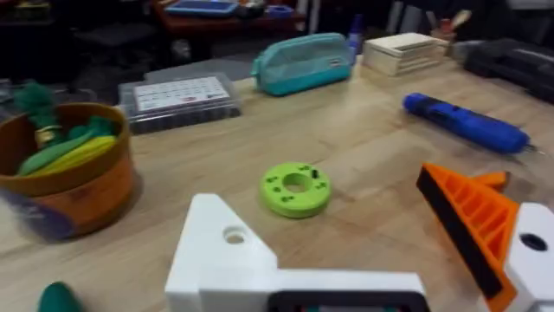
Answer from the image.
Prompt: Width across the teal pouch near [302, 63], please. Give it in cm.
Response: about 10.3 cm

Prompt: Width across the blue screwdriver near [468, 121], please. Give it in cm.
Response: about 4.6 cm

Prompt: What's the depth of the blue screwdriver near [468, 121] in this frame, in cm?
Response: about 52.2 cm

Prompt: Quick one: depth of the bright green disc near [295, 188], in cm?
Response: about 42.2 cm

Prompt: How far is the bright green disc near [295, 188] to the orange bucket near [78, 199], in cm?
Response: about 24.8 cm

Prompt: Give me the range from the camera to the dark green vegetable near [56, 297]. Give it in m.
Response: about 0.264 m

